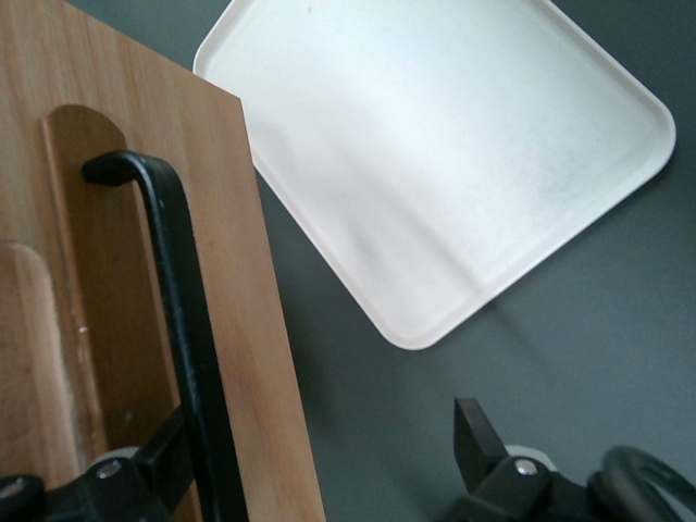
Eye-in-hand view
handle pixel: 179,283
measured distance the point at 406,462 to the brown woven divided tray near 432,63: Not in this picture
